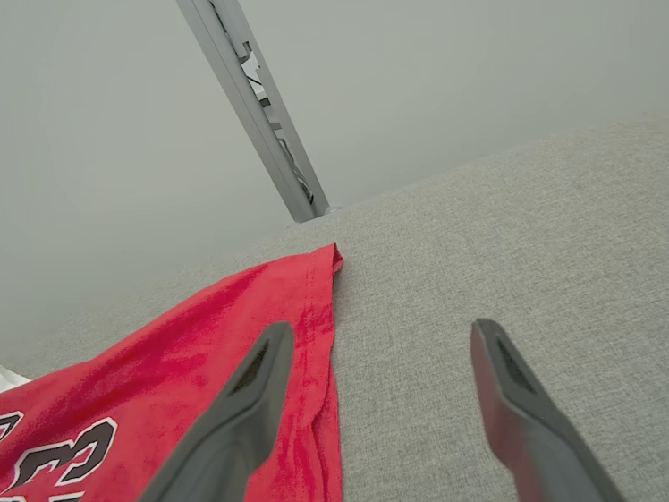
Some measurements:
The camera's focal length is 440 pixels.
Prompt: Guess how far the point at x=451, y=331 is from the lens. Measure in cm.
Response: 22.8 cm

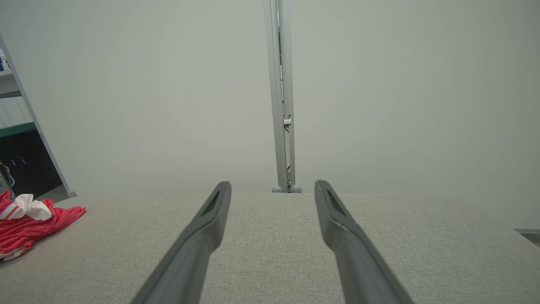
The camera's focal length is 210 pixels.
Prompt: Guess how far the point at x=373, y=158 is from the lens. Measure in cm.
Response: 68.7 cm

